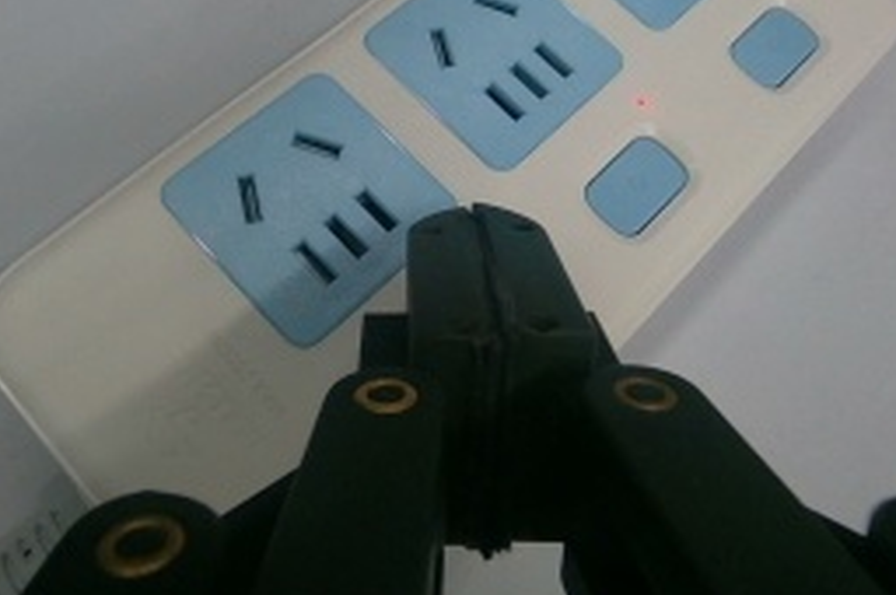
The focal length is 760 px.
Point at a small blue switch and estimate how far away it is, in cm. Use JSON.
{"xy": [638, 183], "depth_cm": 12.5}
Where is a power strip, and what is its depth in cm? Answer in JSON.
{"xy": [586, 78], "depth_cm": 13.0}
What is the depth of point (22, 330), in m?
0.106
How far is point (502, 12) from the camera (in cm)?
13.3
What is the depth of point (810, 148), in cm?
16.6
